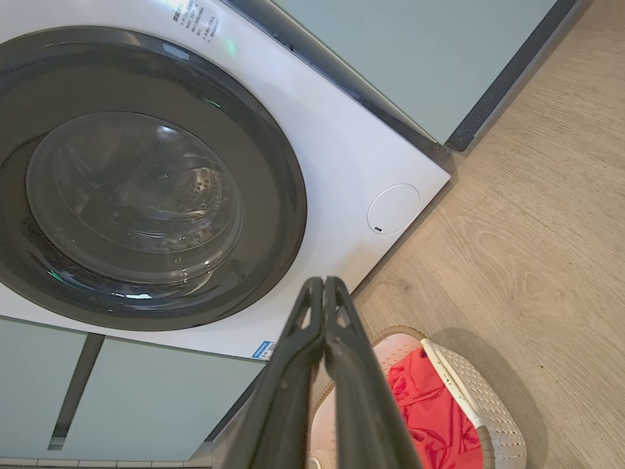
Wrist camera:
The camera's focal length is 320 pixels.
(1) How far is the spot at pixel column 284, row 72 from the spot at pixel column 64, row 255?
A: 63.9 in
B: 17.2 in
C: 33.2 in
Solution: B
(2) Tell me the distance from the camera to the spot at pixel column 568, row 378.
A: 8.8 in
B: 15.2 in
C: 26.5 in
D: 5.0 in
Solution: B
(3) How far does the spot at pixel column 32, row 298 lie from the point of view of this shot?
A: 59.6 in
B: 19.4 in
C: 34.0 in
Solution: B
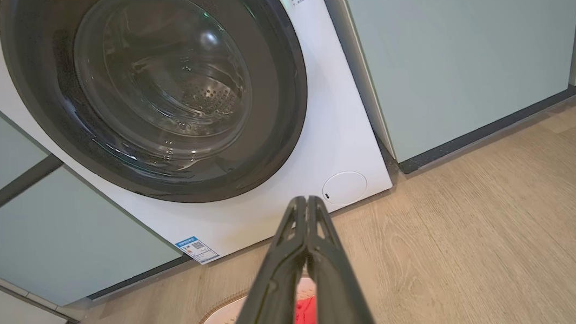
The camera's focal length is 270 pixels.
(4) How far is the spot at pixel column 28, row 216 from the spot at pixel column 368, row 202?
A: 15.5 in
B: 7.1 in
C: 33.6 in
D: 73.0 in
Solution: C
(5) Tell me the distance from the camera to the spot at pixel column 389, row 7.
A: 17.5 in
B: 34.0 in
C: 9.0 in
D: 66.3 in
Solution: A
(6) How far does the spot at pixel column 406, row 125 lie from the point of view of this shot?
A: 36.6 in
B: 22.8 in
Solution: B
